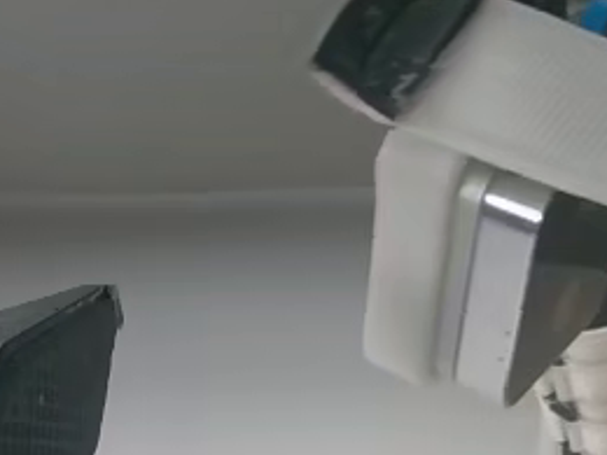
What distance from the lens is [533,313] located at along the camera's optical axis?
142 mm

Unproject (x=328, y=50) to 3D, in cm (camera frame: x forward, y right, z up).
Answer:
(13.4, 0.4, 2.6)

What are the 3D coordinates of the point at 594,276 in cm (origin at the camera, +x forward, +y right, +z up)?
(16.2, 5.3, -0.9)

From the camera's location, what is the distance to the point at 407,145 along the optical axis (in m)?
0.138

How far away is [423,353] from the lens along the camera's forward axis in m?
0.151

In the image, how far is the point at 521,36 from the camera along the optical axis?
130 millimetres

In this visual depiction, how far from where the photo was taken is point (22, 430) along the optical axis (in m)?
0.074

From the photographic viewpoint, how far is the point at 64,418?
8.4cm

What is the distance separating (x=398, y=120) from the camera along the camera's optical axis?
0.131 meters

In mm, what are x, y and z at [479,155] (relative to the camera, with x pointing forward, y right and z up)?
(127, 25, 10)

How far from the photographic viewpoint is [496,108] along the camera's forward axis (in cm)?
12.7

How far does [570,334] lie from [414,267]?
0.037 metres

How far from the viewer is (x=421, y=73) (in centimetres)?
12.9
